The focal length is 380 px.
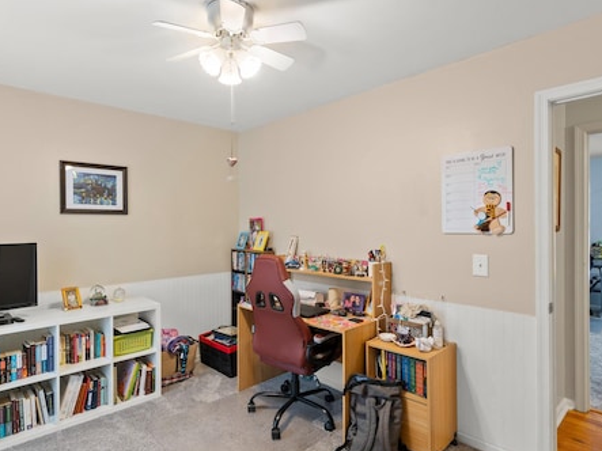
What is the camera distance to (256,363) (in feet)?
10.7

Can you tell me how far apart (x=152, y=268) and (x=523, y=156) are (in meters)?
3.06

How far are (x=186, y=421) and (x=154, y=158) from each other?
7.55ft

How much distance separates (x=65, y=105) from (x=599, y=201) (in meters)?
7.38

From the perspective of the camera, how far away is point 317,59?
2.43 metres

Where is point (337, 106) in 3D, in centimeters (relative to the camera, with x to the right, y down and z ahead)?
(29, -99, 322)

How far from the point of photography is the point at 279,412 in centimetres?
256

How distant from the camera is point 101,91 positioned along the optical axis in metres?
2.88

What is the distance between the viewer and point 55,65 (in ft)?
7.82

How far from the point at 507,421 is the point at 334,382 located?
132cm

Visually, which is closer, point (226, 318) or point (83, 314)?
point (83, 314)

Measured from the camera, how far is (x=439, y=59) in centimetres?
247

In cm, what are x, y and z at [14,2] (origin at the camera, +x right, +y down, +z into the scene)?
(-132, -103, 168)

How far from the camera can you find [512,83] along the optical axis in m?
2.31

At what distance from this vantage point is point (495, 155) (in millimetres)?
2368

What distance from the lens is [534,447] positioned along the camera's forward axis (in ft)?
7.24

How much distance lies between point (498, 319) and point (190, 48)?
7.98 feet

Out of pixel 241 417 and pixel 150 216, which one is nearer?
pixel 241 417

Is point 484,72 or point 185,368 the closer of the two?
point 484,72

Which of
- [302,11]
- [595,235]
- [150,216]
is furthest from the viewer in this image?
[595,235]

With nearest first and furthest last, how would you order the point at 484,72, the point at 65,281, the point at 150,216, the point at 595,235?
the point at 484,72, the point at 65,281, the point at 150,216, the point at 595,235

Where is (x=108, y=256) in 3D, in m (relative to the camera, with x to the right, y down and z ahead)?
(-1.70, 0.27, 3.22)

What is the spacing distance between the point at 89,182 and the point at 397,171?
2.50 m
